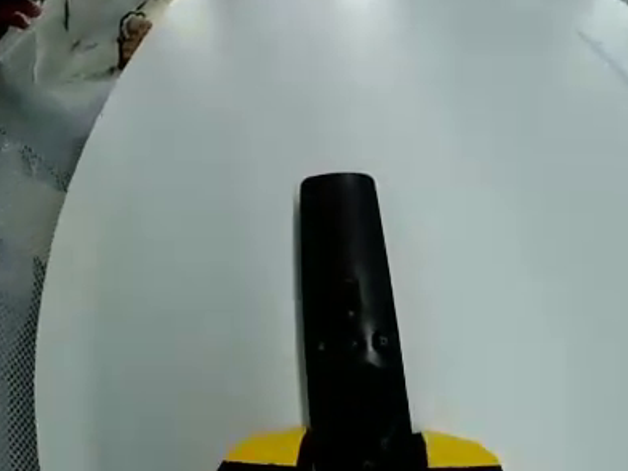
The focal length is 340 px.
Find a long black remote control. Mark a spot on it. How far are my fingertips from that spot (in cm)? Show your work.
Where the fingertips would meet: at (388, 404), depth ~ 12.8 cm
Long black remote control: at (359, 410), depth ~ 11.0 cm
Ahead = object depth - fingertip depth = 11.0 - 12.8 = -1.8 cm
Right of the fingertips ~ -1.2 cm
Down from the fingertips ~ -0.5 cm
Straight-line distance = sqrt(ahead**2 + right**2 + down**2) = sqrt((-1.8)**2 + (-1.2)**2 + (-0.5)**2) = 2.2 cm
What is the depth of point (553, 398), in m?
0.127
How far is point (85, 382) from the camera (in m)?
0.128
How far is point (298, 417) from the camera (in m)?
0.127
